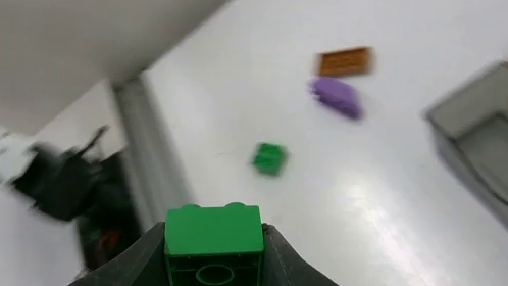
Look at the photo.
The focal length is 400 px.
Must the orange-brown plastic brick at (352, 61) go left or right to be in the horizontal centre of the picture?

left

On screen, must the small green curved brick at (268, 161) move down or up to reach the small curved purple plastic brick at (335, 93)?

up

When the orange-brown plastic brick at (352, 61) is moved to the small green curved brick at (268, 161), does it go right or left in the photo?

left

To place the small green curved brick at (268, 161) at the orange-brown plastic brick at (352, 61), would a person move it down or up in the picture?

up

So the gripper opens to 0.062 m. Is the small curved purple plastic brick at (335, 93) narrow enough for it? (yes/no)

Yes.

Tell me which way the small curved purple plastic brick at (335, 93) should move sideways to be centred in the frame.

left

